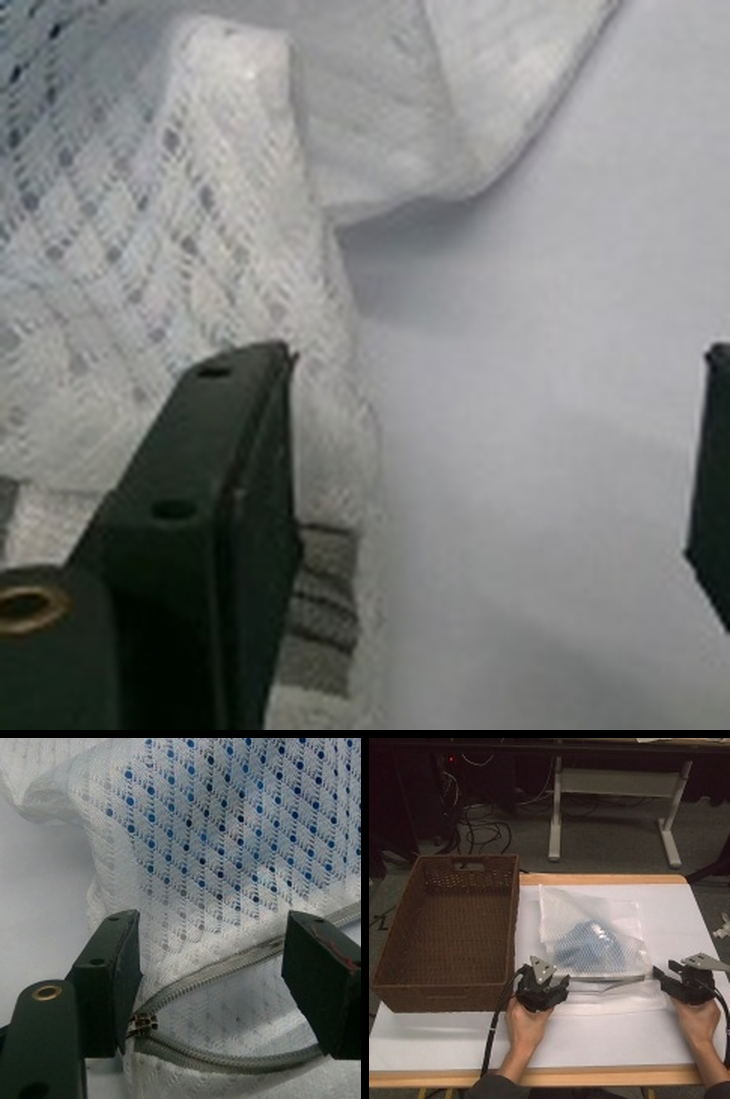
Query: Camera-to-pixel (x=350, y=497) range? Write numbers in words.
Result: Eleven centimetres
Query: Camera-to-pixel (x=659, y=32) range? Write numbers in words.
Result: Nineteen centimetres
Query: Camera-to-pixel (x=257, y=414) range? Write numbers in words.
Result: Nine centimetres
